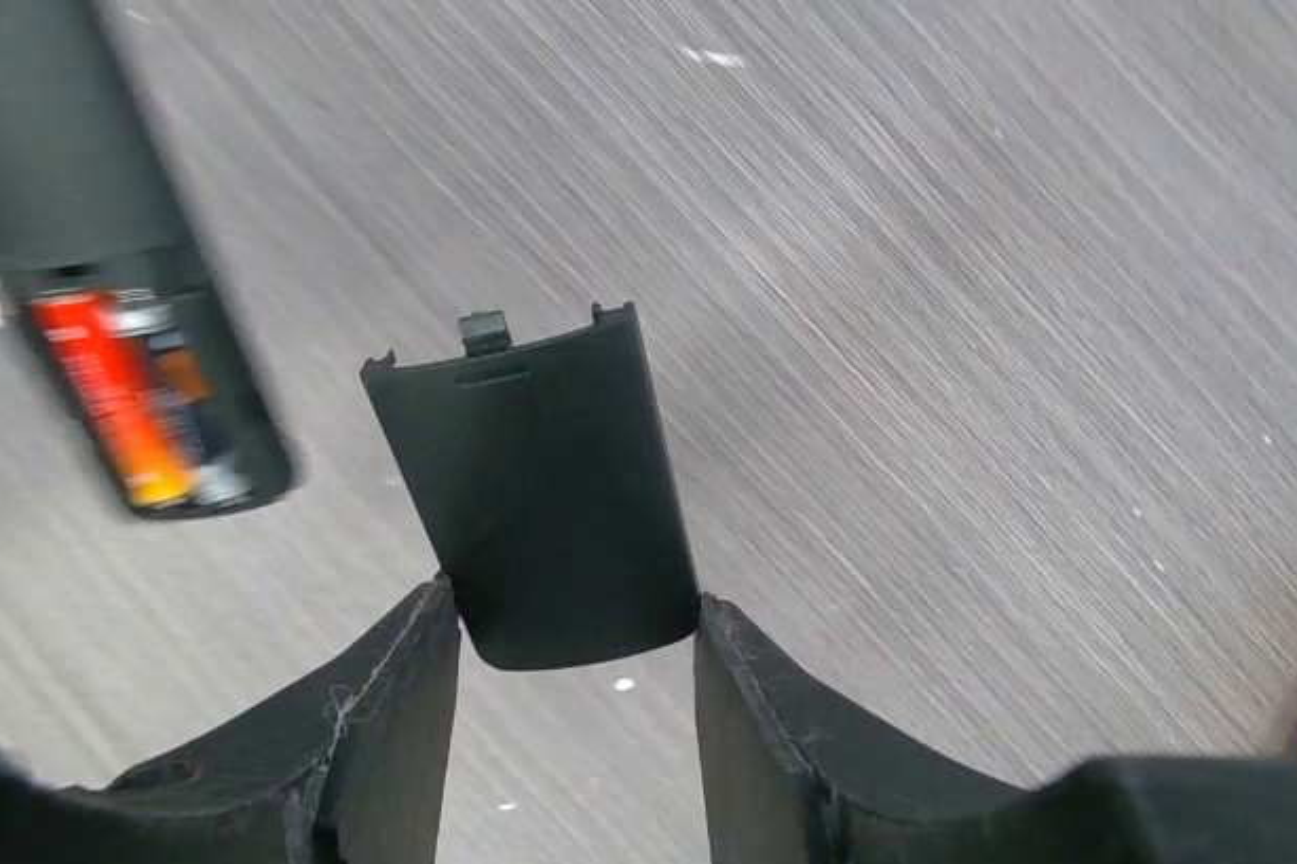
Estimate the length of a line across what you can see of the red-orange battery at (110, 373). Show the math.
Physical size: about 4.3 cm
Edge pixels: (67, 292), (178, 501)
Apparent size = sqrt((178 - 67)^2 + (501 - 292)^2) = 237 px
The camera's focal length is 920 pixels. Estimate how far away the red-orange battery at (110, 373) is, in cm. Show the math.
Depth = focal length * physical size / apparent size = 920 * 4.3 / 237 = 16.7 cm
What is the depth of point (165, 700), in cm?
33.6
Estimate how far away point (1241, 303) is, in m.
0.346
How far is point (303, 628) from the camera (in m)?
0.338
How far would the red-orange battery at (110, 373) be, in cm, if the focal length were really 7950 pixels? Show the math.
Depth = focal length * physical size / apparent size = 7950 * 4.3 / 237 = 144.2 cm
